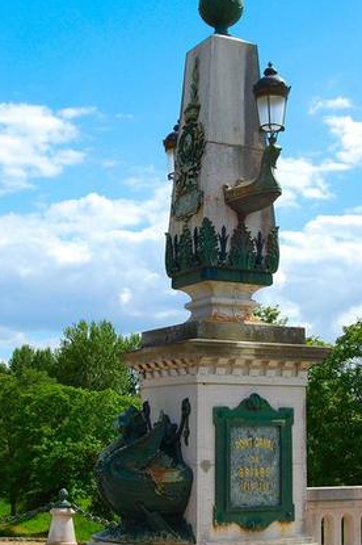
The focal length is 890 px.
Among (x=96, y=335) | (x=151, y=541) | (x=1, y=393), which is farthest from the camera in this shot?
(x=96, y=335)

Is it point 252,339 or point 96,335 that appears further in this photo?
point 96,335

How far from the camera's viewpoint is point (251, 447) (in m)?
10.3

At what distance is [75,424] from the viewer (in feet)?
104

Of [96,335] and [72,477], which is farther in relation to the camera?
[96,335]

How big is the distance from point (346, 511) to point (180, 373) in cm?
282

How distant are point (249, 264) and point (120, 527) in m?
3.47

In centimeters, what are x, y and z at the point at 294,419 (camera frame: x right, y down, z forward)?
(137, 177, 1069)

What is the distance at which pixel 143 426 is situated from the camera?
10.7m

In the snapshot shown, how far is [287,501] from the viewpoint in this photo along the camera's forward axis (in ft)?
34.3

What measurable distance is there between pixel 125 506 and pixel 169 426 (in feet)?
3.50

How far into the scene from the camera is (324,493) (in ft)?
35.8

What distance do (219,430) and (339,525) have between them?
87.6 inches

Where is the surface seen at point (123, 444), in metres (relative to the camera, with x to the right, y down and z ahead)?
(-0.67, 2.02, 10.44)

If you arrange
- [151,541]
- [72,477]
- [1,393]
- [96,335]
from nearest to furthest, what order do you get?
1. [151,541]
2. [72,477]
3. [1,393]
4. [96,335]

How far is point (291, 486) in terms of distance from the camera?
10506mm

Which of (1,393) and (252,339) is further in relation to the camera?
(1,393)

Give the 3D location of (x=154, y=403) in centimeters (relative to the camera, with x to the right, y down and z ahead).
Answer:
(-33, 163, 1102)

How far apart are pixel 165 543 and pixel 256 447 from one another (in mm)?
1521

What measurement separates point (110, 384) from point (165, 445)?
43.8 m

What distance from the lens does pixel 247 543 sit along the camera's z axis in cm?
1009

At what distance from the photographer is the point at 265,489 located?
33.9 feet

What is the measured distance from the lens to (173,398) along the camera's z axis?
34.6ft
